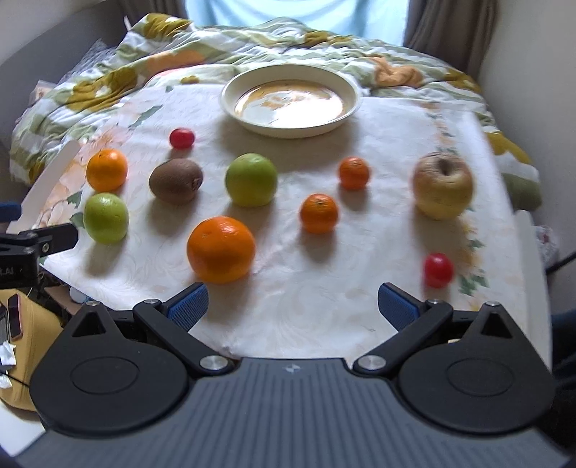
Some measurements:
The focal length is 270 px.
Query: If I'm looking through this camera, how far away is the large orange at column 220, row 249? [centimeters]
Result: 19.4 cm
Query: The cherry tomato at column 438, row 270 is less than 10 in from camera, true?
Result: yes
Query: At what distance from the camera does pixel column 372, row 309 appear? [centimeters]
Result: 20.9 cm
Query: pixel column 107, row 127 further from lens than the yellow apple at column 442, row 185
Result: yes
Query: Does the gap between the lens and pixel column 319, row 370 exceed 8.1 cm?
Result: no
